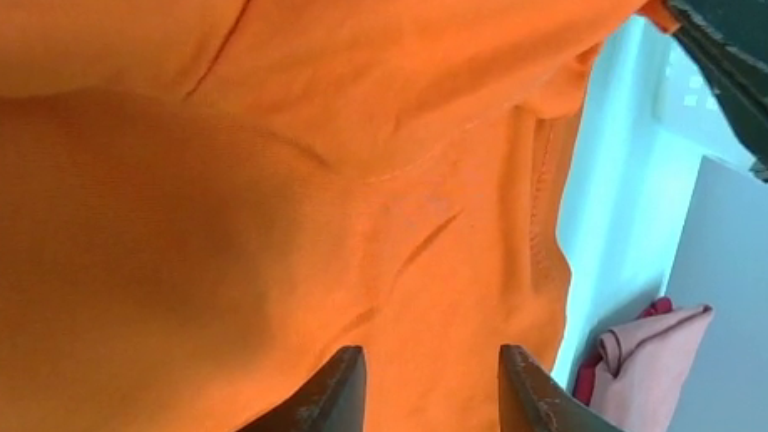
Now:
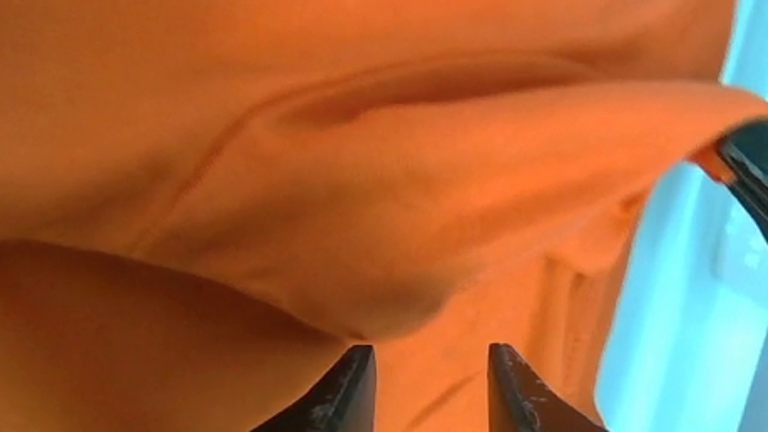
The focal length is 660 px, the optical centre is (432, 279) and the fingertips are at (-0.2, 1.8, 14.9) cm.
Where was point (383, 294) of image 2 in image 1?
[385, 136]
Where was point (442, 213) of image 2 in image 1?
[438, 62]
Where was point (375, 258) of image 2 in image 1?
[377, 102]
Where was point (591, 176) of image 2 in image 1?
[562, 25]
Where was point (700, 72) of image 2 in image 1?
out of view
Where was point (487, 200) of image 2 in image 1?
[476, 48]
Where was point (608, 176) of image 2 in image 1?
[576, 25]
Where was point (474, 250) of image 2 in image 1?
[463, 99]
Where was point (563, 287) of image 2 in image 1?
[528, 132]
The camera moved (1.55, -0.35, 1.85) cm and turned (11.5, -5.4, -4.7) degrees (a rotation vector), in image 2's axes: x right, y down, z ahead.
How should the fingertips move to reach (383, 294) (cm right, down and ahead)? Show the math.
Same point in image 1: (385, 136)
Lens distortion: small
Without the rotation = (385, 136) rotated by (-11.5, 5.4, 4.7) degrees = (454, 270)
Parallax in x = 454 - 383 = 71 px
Pixels from centre = 454 - 432 = 22 px
Depth = (focal length * move right - pixels from centre * move ahead) / parallax = (660 * 1.55 - 22 * 1.85) / 71 = (1023 - 40.7) / 71 = 982.3 / 71 = 13.8 cm
Right of the camera = (x - centre x) * depth / focal length = (383 - 432) * 13.8 / 660 = -1.0 cm
Down from the camera = (y - centre y) * depth / focal length = (294 - 279) * 13.8 / 660 = 0.3 cm
Offset = (right, down, depth) - fingertips = (-1.0, 0.3, 13.8) - (-0.2, 1.8, 14.9) = (-0.8, -1.5, -1.1) cm
Between the fingers? no
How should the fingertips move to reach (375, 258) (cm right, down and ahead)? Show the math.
Same point in image 1: (377, 102)
Lens distortion: small
Without the rotation = (377, 102) rotated by (-11.5, 5.4, 4.7) degrees = (449, 237)
Parallax in x = 449 - 375 = 74 px
Pixels from centre = 449 - 432 = 17 px
Depth = (focal length * move right - pixels from centre * move ahead) / parallax = (660 * 1.55 - 17 * 1.85) / 74 = (1023 - 31.45) / 74 = 991.55 / 74 = 13.4 cm
Right of the camera = (x - centre x) * depth / focal length = (375 - 432) * 13.4 / 660 = -1.2 cm
Down from the camera = (y - centre y) * depth / focal length = (258 - 279) * 13.4 / 660 = -0.4 cm
Offset = (right, down, depth) - fingertips = (-1.2, -0.4, 13.4) - (-0.2, 1.8, 14.9) = (-1.0, -2.2, -1.5) cm
Between the fingers? no
